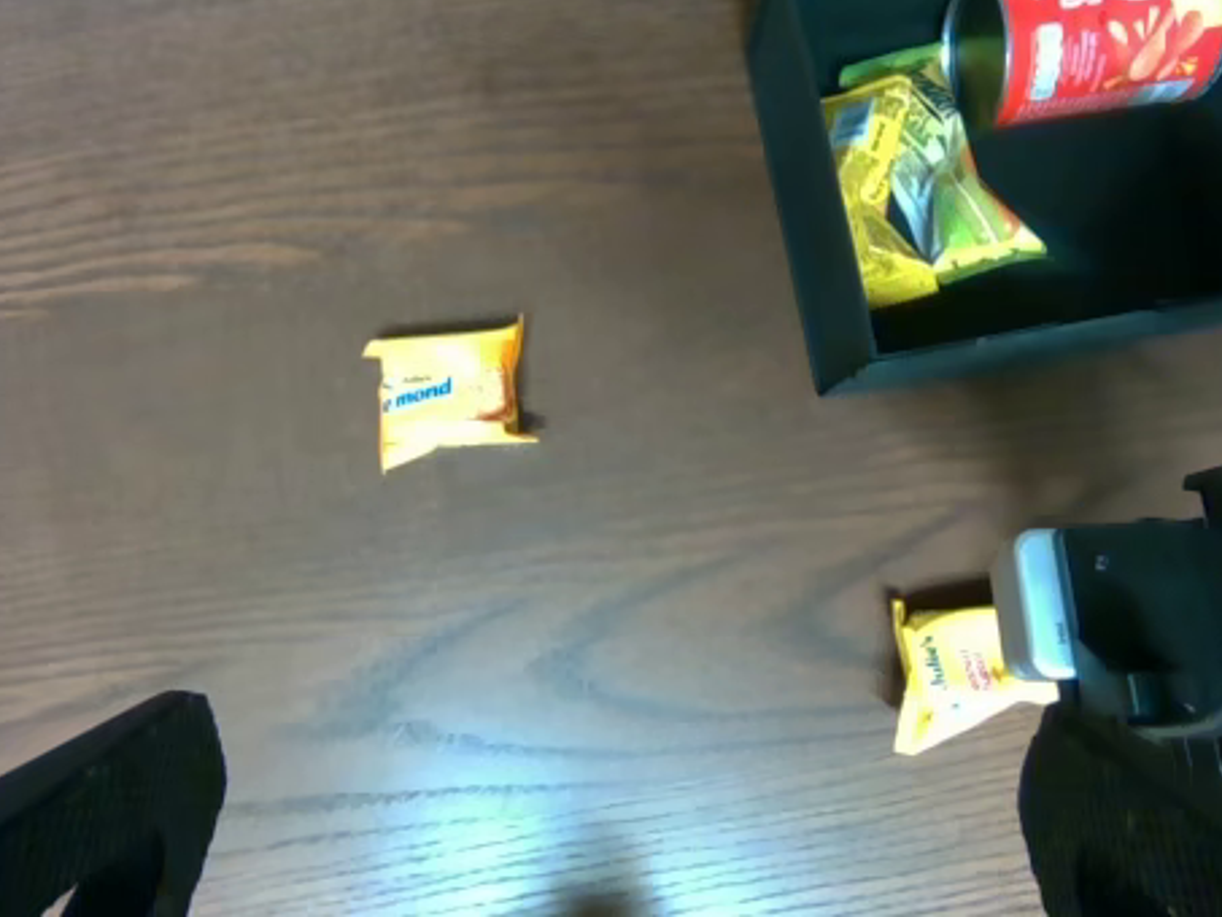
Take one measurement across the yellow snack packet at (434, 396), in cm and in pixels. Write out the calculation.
Actual span ≈ 6.1 cm
Edges: (380, 405), (514, 385)
Apparent span = √((514 - 380)² + (405 - 385)²) = 135 px
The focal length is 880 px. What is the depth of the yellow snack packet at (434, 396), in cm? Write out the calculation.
Distance from the camera = focal length × actual span / apparent span = 880 × 6.1 / 135 = 39.8 cm
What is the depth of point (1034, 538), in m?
0.24
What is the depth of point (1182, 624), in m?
0.23
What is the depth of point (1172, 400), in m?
0.42
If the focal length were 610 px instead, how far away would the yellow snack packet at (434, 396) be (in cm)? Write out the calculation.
Distance from the camera = focal length × actual span / apparent span = 610 × 6.1 / 135 = 27.6 cm
